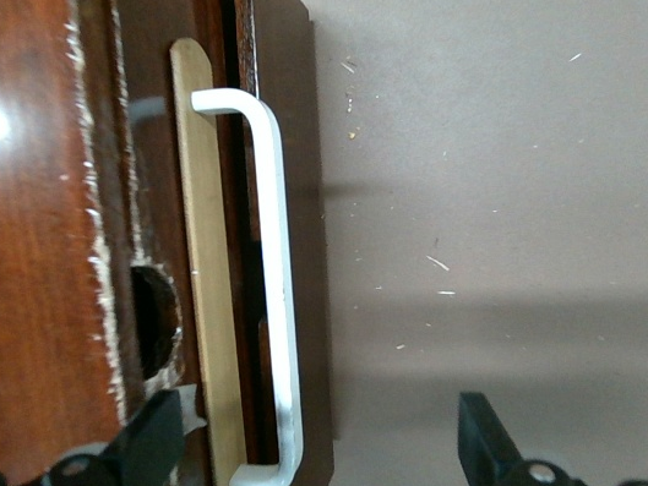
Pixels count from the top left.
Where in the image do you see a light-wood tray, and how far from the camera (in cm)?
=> Not in frame
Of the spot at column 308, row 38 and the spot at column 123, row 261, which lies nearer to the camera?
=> The spot at column 123, row 261
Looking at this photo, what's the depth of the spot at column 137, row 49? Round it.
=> Roughly 15 centimeters
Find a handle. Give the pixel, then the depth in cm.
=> column 278, row 295, 19 centimeters
